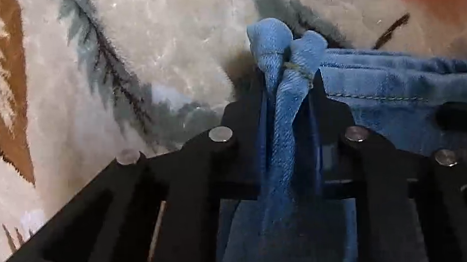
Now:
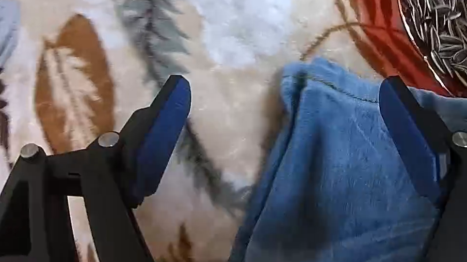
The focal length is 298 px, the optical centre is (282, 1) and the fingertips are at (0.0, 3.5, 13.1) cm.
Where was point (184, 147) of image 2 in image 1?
[97, 68]
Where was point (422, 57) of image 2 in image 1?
out of view
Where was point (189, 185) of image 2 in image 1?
[109, 120]
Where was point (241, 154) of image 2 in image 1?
[174, 56]
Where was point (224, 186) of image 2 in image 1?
[155, 111]
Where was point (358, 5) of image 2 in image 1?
out of view
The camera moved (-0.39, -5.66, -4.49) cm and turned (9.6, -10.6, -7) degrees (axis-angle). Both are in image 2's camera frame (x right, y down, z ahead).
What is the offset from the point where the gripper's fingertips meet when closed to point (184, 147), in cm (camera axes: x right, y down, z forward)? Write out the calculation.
Same point in image 1: (97, 68)
Lens distortion: too large to triangulate
Depth by eye ~ 18.3 cm
Right of the camera ~ -6.9 cm
Down from the camera ~ 10.3 cm
Offset = (right, down, depth) - fingertips = (-6.9, 10.3, 18.3) - (0.0, 3.5, 13.1) = (-6.9, 6.8, 5.2) cm
Between the fingers? no
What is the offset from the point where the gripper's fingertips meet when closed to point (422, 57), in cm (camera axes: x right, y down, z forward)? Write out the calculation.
Same point in image 1: out of view, so can't triangulate
Depth by eye ~ 21.3 cm
Right of the camera ~ 11.0 cm
Down from the camera ~ 4.4 cm
Offset = (right, down, depth) - fingertips = (11.0, 4.4, 21.3) - (0.0, 3.5, 13.1) = (11.0, 0.9, 8.2) cm
Between the fingers? no
